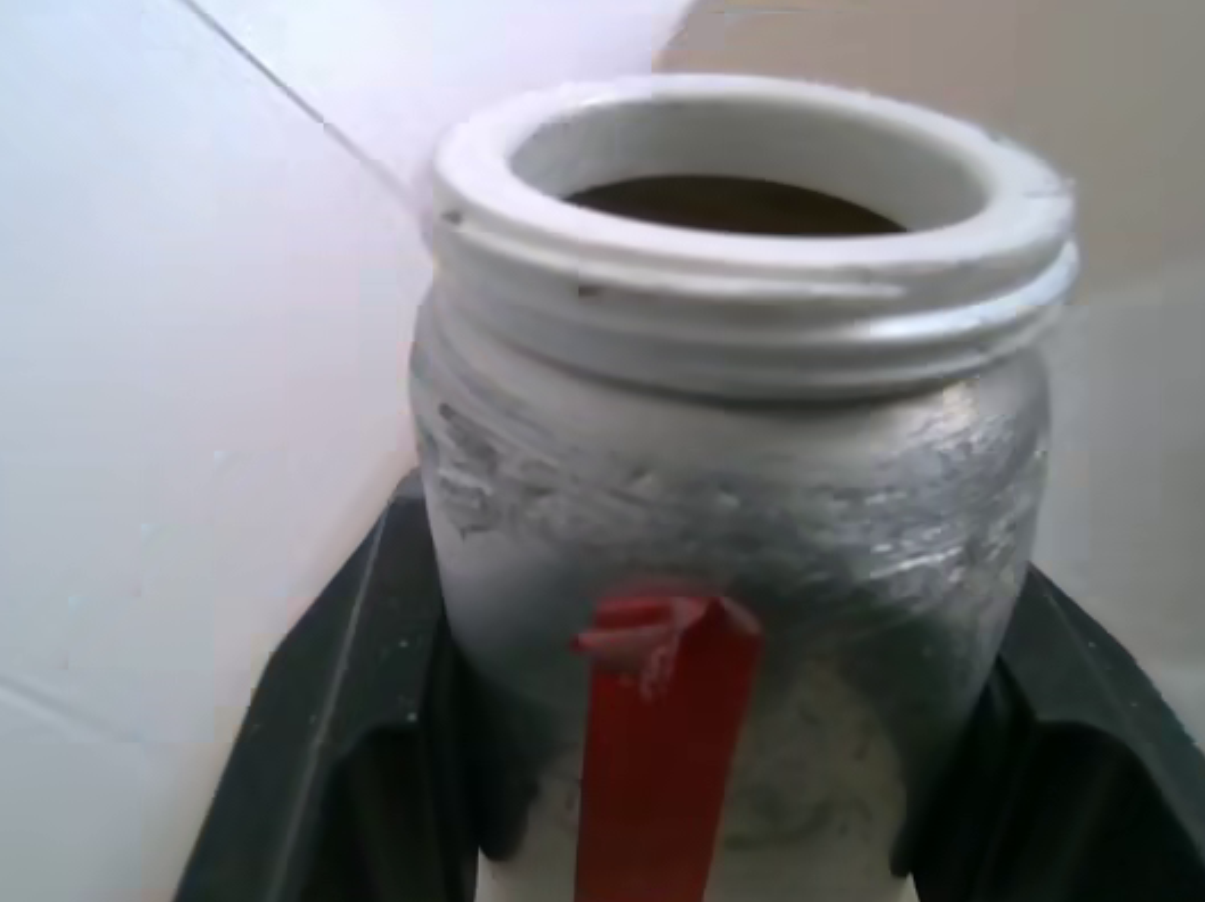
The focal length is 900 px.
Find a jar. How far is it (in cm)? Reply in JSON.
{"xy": [732, 404], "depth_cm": 5.2}
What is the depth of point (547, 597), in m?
0.058
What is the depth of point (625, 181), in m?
0.068
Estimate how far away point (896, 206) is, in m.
0.064
